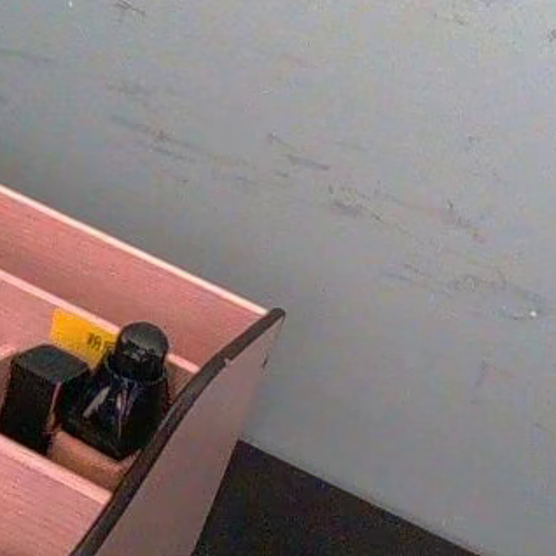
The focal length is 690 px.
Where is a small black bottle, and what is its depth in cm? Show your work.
Location: (119, 410)
Edges: (96, 446), (164, 336)
Size in the image = √((164 - 96)² + (446 - 336)²) = 129 px
Physical size ≈ 4.1 cm
Distance = focal length · physical size / size in the image = 690 · 4.1 / 129 = 21.9 cm
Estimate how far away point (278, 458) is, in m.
0.46
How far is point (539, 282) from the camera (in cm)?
37.8
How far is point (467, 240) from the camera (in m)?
0.38
